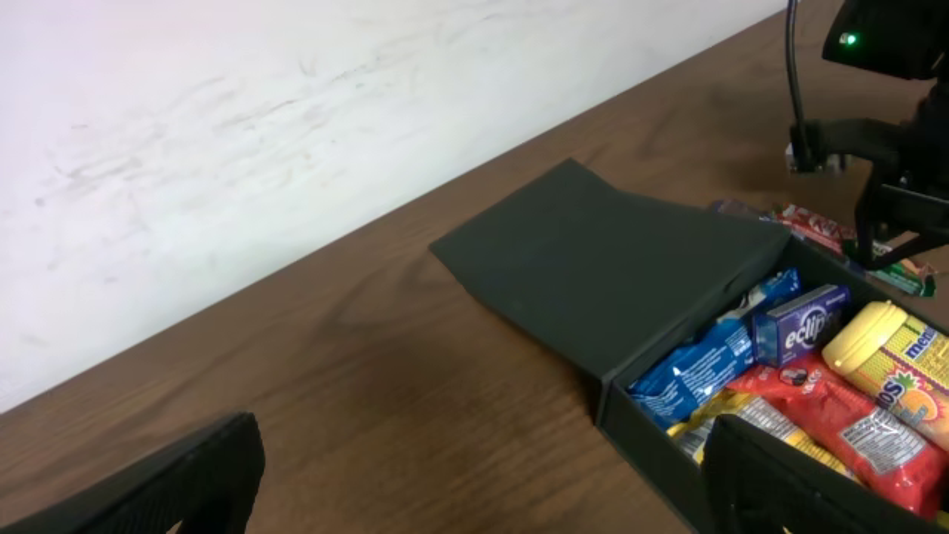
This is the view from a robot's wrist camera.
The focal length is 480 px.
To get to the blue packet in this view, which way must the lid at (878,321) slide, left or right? left
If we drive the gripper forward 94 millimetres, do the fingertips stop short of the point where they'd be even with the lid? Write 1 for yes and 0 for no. 1
